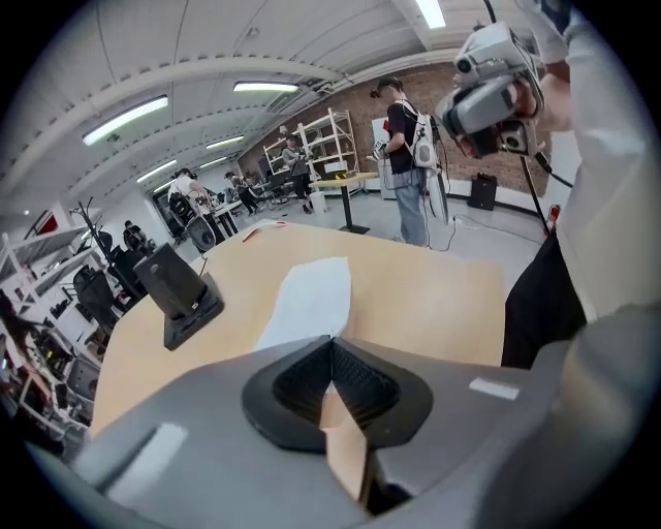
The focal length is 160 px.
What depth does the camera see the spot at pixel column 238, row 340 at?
24.2 cm.
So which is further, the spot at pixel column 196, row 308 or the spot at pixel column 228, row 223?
The spot at pixel column 228, row 223.
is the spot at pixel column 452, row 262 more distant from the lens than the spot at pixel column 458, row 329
Yes.
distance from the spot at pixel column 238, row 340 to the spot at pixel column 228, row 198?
673.7 cm.
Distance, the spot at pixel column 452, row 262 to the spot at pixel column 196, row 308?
56.8 cm.
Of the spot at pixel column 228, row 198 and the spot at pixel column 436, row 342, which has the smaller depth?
The spot at pixel column 436, row 342.
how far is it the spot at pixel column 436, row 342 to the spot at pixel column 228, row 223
325.7 cm.
